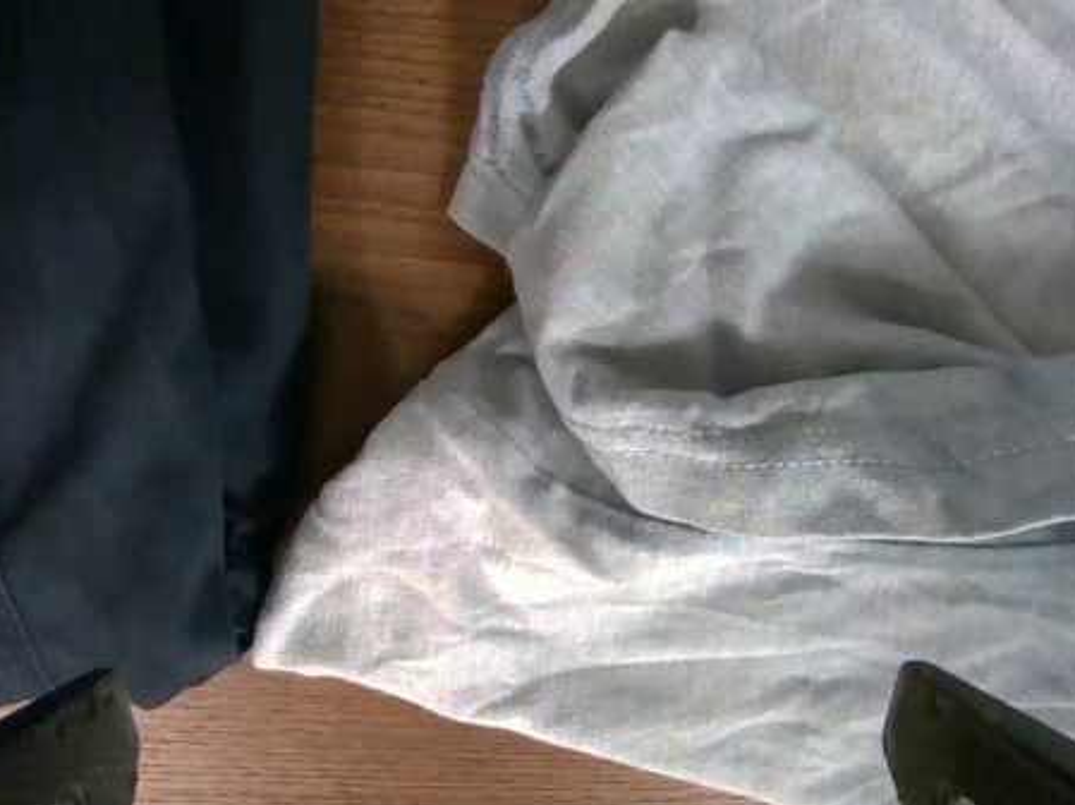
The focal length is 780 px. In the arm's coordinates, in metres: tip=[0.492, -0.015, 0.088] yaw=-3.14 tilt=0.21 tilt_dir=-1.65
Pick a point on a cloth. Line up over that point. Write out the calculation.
Cloth: pixel (853, 427)
Going straight down, the gripper lands at: (507, 520)
Error right in the picture ~ 0.068 m
Error up in the picture ~ 0.020 m
Picture right, in the arm's axes = (cos(yaw), sin(yaw)) = (cos(-3.14), sin(-3.14)) = (-1.000, -0.002)
Picture up, in the arm's axes = (-sin(yaw), cos(yaw)) = (0.002, -1.000)
Move = error right * picture right + error up * picture up = 0.068 * (-1.000, -0.002) + 0.020 * (0.002, -1.000) = (-0.068, -0.020) m
Goal = tip + move = (0.492, -0.015) + (-0.068, -0.020) = (0.424, -0.035) m
Distance to move = sqrt((-0.068)**2 + (-0.020)**2) = 0.071 m
Lined up before the move (within 0.02 m)? 0.071 >= 0.02, so no
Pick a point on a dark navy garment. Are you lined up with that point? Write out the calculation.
Dark navy garment: pixel (32, 156)
Going straight down, the gripper lands at: (507, 520)
Error right in the picture ~ -0.078 m
Error up in the picture ~ 0.068 m
Picture right, in the arm's axes = (cos(yaw), sin(yaw)) = (cos(-3.14), sin(-3.14)) = (-1.000, -0.002)
Picture up, in the arm's axes = (-sin(yaw), cos(yaw)) = (0.002, -1.000)
Move = error right * picture right + error up * picture up = -0.078 * (-1.000, -0.002) + 0.068 * (0.002, -1.000) = (0.078, -0.068) m
Goal = tip + move = (0.492, -0.015) + (0.078, -0.068) = (0.570, -0.083) m
Distance to move = sqrt(0.078**2 + (-0.068)**2) = 0.103 m
Lined up (within 0.02 m)? 0.103 >= 0.02, so no
